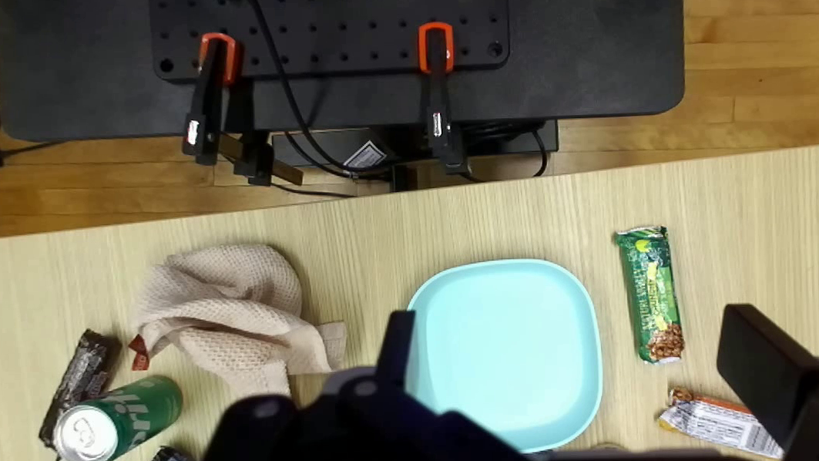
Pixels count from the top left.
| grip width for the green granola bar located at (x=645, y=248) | 4 centimetres |
